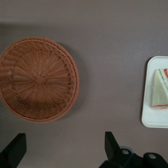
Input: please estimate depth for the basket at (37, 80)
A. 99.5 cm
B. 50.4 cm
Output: B
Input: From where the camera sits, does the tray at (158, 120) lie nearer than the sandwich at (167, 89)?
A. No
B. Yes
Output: A
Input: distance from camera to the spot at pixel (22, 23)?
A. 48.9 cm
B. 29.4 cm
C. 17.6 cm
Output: A
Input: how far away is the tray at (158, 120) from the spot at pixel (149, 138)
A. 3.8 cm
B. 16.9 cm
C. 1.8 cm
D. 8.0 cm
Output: D
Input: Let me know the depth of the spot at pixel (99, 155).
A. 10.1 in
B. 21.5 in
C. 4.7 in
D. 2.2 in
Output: B
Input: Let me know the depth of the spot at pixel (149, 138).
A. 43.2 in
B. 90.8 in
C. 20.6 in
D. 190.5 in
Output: C
